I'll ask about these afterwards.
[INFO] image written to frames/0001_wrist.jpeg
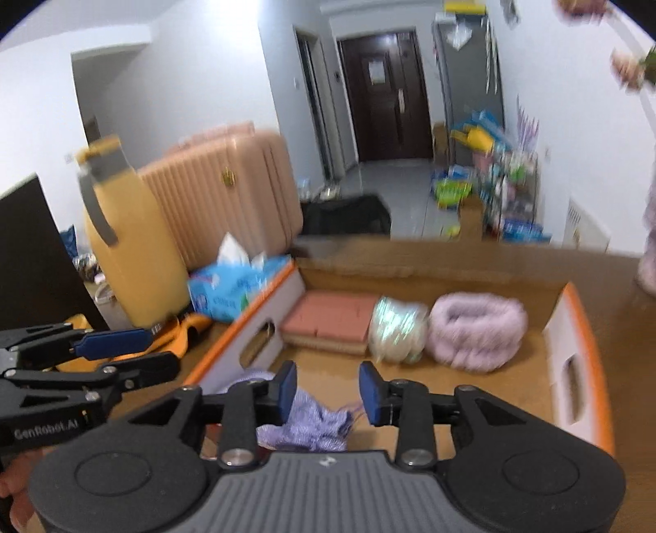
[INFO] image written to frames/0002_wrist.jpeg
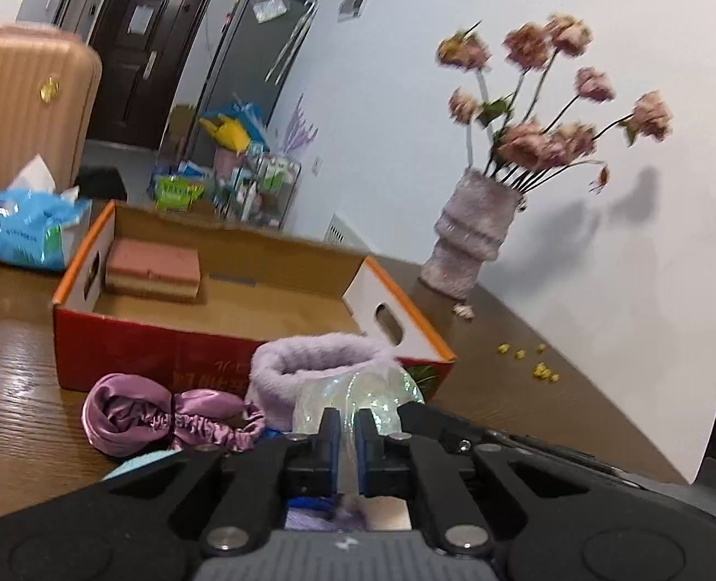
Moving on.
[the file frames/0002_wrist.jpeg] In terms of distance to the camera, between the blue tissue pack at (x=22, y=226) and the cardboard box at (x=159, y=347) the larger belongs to the blue tissue pack.
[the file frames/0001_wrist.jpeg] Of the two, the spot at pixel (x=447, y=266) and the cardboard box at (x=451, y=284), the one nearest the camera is the cardboard box at (x=451, y=284).
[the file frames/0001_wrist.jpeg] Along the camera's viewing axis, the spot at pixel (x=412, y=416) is 0.08 meters out.
